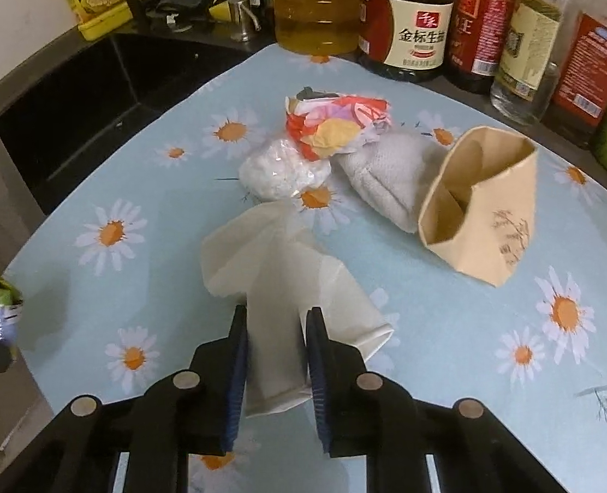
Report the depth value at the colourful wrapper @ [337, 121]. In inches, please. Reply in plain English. The estimated depth of the colourful wrapper @ [337, 121] from the camera is 6.9 in.
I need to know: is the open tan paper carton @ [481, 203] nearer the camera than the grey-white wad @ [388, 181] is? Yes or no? yes
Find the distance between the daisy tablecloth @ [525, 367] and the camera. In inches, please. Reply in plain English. The range from the camera to the daisy tablecloth @ [525, 367] is 6.5 in.
